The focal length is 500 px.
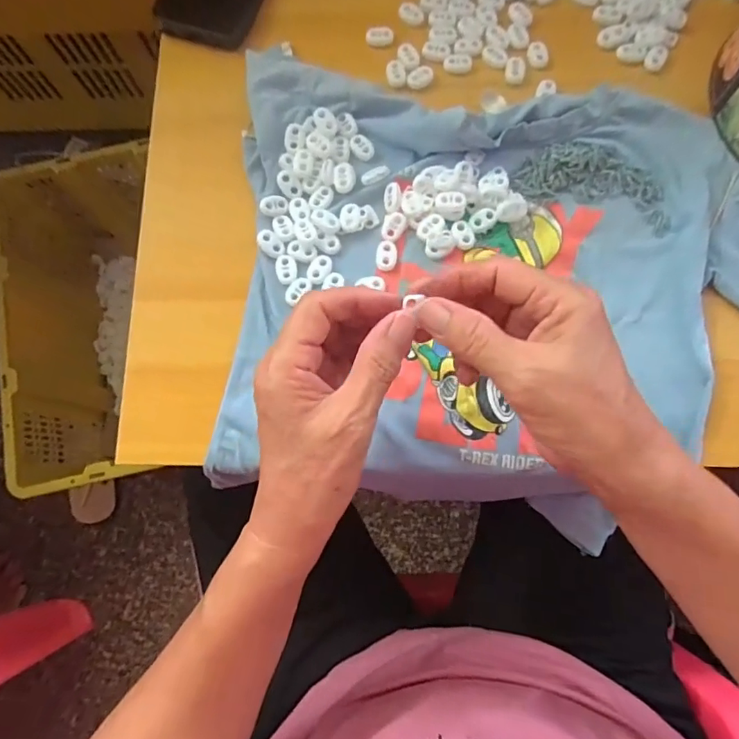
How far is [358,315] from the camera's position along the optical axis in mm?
254

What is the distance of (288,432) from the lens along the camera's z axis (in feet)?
0.77

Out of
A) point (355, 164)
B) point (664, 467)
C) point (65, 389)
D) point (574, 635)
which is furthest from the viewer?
point (65, 389)

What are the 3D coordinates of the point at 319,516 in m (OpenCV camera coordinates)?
(-0.024, 0.071, 0.240)

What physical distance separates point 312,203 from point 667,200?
10.43 inches

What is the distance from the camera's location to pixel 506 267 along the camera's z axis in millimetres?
243

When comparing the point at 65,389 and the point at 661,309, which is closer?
the point at 661,309

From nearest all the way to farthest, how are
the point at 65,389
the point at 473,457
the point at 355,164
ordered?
the point at 473,457, the point at 355,164, the point at 65,389

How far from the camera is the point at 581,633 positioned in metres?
0.43

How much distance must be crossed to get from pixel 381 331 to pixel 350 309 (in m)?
0.02

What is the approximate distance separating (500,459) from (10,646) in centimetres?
75.7

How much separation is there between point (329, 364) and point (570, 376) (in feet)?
0.43

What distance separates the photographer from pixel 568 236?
0.37 meters

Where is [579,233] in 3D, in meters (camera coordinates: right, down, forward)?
(0.155, -0.101, 0.369)

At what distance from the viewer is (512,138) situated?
1.242 feet

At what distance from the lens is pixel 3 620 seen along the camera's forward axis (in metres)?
0.72

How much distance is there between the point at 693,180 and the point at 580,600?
355 millimetres

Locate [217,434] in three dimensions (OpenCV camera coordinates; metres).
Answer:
(-0.105, 0.045, 0.342)

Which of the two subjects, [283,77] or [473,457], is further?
[283,77]

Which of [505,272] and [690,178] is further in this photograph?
[690,178]

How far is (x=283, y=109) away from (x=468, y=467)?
30.2 cm

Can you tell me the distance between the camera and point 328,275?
0.36m

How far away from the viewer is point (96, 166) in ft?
2.48
